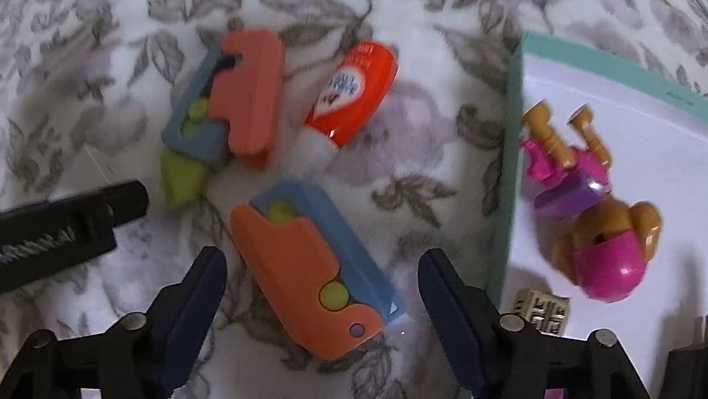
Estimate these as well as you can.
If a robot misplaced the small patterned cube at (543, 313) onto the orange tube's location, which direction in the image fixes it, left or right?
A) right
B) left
A

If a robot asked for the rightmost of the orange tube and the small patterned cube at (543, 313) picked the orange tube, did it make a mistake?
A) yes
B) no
A

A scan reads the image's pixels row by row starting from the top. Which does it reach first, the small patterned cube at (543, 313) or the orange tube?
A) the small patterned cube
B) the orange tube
B

